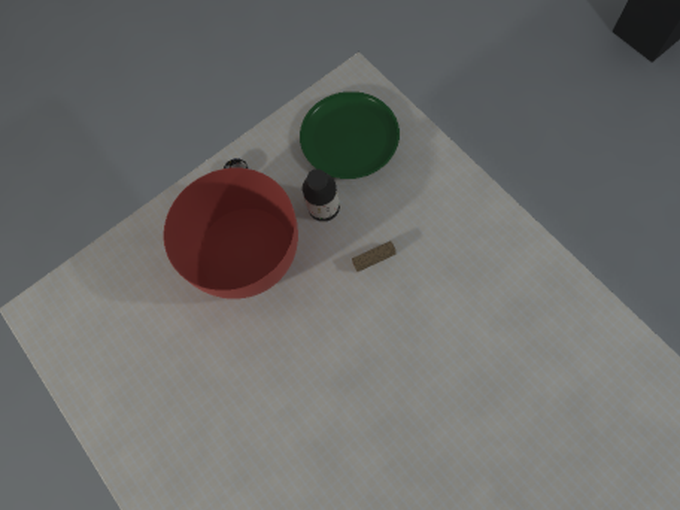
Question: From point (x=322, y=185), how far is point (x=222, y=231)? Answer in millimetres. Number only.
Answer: 205

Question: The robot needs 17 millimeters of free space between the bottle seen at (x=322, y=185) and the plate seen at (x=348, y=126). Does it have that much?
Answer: Yes.

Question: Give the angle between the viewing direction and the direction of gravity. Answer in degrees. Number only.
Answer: 19

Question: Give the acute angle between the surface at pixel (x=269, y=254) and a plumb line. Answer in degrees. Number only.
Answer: 90

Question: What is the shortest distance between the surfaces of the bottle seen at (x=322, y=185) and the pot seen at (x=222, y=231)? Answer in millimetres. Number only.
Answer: 25

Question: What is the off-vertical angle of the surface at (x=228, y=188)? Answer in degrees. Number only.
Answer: 11

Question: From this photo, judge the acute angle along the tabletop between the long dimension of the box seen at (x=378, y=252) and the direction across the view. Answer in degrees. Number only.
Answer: 24

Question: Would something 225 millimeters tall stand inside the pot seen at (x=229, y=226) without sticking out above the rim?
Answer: No.

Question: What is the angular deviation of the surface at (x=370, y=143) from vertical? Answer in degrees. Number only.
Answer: 90

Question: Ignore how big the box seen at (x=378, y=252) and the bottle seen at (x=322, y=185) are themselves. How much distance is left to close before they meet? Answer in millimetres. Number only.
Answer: 84

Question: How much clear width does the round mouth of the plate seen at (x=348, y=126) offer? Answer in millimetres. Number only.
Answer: 166

